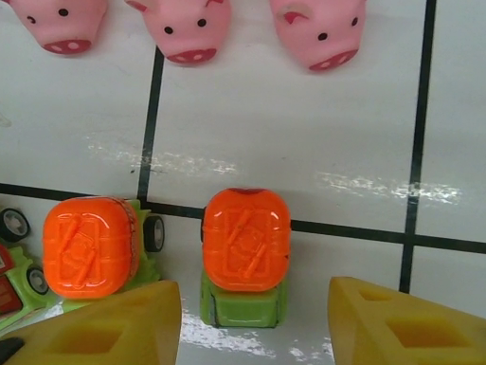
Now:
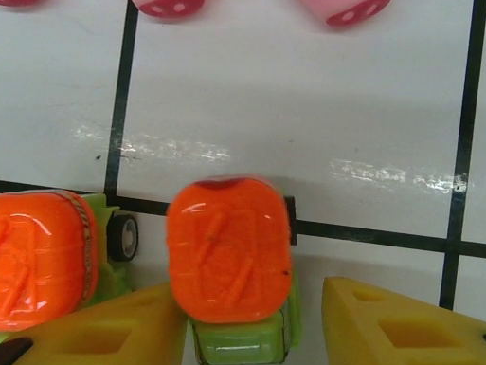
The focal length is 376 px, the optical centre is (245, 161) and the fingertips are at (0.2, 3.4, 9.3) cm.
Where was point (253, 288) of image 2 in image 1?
[264, 265]
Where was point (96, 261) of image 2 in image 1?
[137, 249]
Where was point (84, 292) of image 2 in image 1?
[131, 271]
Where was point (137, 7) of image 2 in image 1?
[165, 55]
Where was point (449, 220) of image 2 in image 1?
[406, 218]
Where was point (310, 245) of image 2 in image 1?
[297, 238]
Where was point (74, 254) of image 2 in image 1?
[125, 242]
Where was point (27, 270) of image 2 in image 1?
[94, 253]
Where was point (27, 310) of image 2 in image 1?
[94, 282]
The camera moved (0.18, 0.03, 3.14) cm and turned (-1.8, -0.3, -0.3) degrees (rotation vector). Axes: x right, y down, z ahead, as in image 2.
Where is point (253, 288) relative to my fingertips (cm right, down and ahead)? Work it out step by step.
Match in image 1: (264, 265)
Lens distortion: small
Without the rotation = (264, 265) rotated by (1.8, 0.3, 0.3) degrees = (265, 253)
Shift in y = 253 - 288 = -35 px
Pixels from centre = 253 - 161 = 92 px
Depth = (focal length × move down - pixels from centre × move ahead) / shift = (376 × 0.03 - 92 × 3.14) / (-35) = (11.28 - 288.88) / (-35) = -277.6 / (-35) = 7.9 cm
Right of the camera = (x - centre x) × depth / focal length = (253 - 245) × 7.9 / 376 = 0.2 cm
Down from the camera = (y - centre y) × depth / focal length = (288 - 161) × 7.9 / 376 = 2.7 cm
Offset = (right, down, depth) - fingertips = (0.2, 2.7, 7.9) - (0.2, 3.4, 9.3) = (0.0, -0.7, -1.4) cm
Between the fingers? maybe
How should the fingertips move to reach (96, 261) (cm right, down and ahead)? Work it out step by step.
Match in image 1: (137, 249)
Lens distortion: small
Without the rotation = (137, 249) rotated by (1.8, 0.3, 0.3) degrees = (139, 236)
Shift in x = 139 - 96 = 43 px
Pixels from centre = 139 - 245 = -106 px
Depth = (focal length × move right - pixels from centre × move ahead) / shift = (376 × 0.18 - (-106) × 3.14) / 43 = (67.68 - (-332.84)) / 43 = 400.52 / 43 = 9.3 cm
Right of the camera = (x - centre x) × depth / focal length = (96 - 245) × 9.3 / 376 = -3.7 cm
Down from the camera = (y - centre y) × depth / focal length = (261 - 161) × 9.3 / 376 = 2.5 cm
Offset = (right, down, depth) - fingertips = (-3.7, 2.5, 9.3) - (0.2, 3.4, 9.3) = (-3.9, -0.9, 0.0) cm
Between the fingers? maybe
